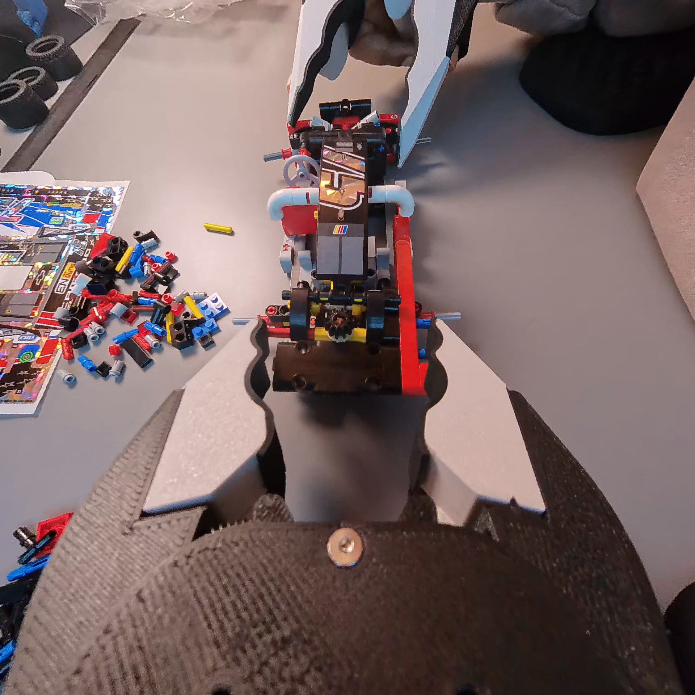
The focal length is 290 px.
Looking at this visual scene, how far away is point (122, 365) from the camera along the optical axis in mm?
188

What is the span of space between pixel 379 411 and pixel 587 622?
0.12m

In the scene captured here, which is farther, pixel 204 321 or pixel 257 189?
pixel 257 189

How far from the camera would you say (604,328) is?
0.583 feet

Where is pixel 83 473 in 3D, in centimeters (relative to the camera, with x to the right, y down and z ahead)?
(-15.0, 7.1, 16.6)

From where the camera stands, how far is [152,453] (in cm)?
7.0

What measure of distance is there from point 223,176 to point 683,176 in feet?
1.06

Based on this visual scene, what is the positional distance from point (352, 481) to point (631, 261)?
0.23 m

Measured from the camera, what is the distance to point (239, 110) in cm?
28.7

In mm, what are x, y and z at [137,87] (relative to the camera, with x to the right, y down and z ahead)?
(-226, -281, 315)

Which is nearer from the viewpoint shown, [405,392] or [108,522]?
[108,522]

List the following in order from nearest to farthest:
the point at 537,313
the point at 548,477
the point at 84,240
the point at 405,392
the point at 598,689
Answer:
1. the point at 598,689
2. the point at 548,477
3. the point at 405,392
4. the point at 537,313
5. the point at 84,240

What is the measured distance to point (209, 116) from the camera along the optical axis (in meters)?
0.29

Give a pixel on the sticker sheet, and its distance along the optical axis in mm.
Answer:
[41,286], 216 mm

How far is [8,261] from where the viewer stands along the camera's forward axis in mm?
225

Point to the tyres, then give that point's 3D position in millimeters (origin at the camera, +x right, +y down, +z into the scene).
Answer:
(34,79), at (-342, -293, 318)

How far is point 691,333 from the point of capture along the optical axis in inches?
6.78

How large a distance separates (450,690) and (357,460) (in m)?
0.12

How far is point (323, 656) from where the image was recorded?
0.129ft
